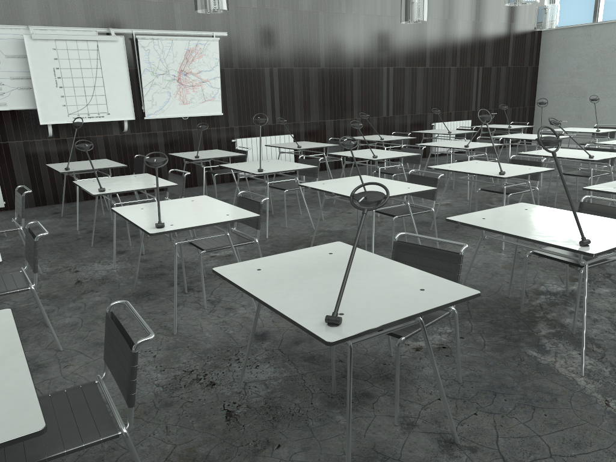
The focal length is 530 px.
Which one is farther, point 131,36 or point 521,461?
point 131,36

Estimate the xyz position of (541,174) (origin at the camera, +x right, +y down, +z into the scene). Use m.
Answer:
(3.27, -0.79, 7.46)

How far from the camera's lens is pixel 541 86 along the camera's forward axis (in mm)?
12205

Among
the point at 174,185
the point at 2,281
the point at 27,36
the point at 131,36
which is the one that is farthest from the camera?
the point at 131,36

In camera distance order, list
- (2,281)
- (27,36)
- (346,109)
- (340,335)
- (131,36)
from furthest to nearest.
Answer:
(346,109)
(131,36)
(27,36)
(2,281)
(340,335)

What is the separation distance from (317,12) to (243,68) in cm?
169

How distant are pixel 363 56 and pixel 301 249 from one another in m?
7.72

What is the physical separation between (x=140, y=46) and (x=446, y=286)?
21.5ft

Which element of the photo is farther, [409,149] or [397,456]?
[409,149]

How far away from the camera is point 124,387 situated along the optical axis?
167 cm

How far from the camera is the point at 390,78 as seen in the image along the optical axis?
995 cm

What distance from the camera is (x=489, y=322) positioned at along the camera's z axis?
10.7ft

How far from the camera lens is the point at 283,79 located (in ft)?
28.7

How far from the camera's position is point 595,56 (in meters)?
11.1

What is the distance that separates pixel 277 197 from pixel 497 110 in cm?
676

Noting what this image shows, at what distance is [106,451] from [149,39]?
20.9 ft

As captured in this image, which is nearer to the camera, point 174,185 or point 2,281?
point 2,281

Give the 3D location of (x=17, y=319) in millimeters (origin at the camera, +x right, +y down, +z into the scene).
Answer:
(-1914, 581, 3518)

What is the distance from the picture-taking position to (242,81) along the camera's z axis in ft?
27.5

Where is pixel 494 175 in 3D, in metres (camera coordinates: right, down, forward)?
(1.58, -0.47, 4.53)

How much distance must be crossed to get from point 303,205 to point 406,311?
494 cm

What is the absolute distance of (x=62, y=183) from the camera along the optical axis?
724 centimetres

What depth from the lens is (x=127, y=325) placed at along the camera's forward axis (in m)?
3.37
